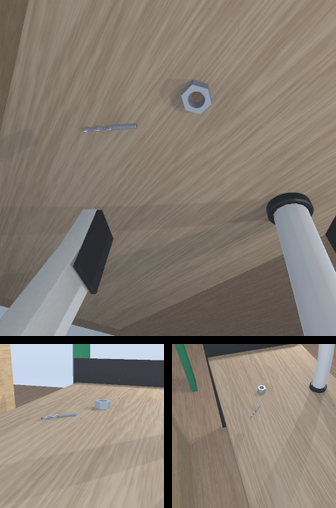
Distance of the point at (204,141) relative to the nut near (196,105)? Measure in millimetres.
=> ~71 millimetres
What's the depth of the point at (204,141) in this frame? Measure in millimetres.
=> ~381 millimetres
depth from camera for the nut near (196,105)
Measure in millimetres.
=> ~332 millimetres
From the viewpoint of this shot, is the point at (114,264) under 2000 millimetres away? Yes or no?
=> yes
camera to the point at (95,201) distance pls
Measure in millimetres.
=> ~524 millimetres
